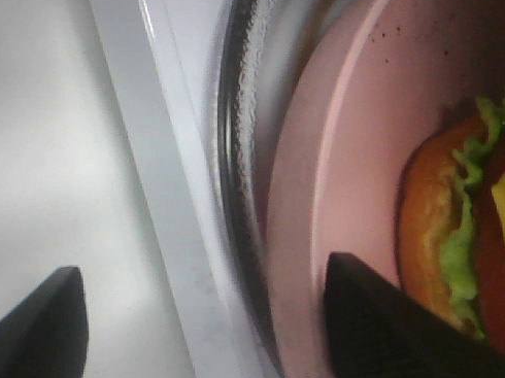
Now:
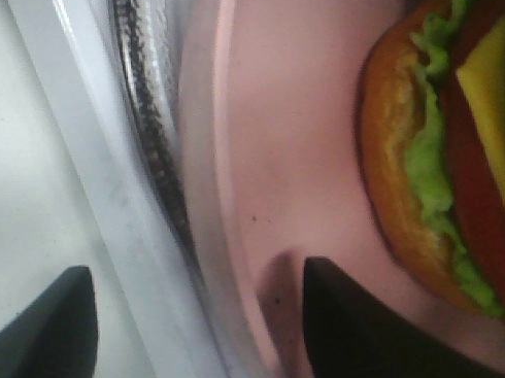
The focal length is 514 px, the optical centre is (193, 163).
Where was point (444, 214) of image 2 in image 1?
[468, 303]
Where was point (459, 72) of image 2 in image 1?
[493, 189]
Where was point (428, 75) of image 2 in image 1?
[465, 186]
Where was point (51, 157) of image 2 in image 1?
[134, 223]
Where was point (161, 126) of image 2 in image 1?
[245, 213]
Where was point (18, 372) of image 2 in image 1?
on the gripper
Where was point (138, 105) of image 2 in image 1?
[228, 195]
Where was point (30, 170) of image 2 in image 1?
[117, 234]
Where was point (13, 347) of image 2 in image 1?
on the gripper
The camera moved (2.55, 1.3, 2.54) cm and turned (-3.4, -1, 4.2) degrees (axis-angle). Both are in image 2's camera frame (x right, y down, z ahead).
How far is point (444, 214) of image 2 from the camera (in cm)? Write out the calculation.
In image 1: (468, 303)
Lens distortion: small
Without the rotation = (468, 303) rotated by (3.4, 1, -4.2) degrees = (484, 251)
Disparity in x = 484 − 444 = 40 px
Pixels from centre = 484 − 193 = 291 px
Depth = (focal length × move right − pixels from centre × move ahead) / disparity = (514 × 2.55 − 291 × 2.54) / 40 = (1310.7 − 739.14) / 40 = 571.56 / 40 = 14.3 cm
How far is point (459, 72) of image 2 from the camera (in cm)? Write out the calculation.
In image 1: (493, 189)
Lens distortion: small
Without the rotation = (493, 189) rotated by (3.4, 1, -4.2) degrees = (505, 136)
Disparity in y = 136 − 72 = 64 px
Pixels from centre = 136 − 163 = -27 px
Depth = (focal length × move down − pixels from centre × move ahead) / disparity = (514 × 1.3 − (-27) × 2.54) / 64 = (668.2 − (-68.58)) / 64 = 736.78 / 64 = 11.5 cm
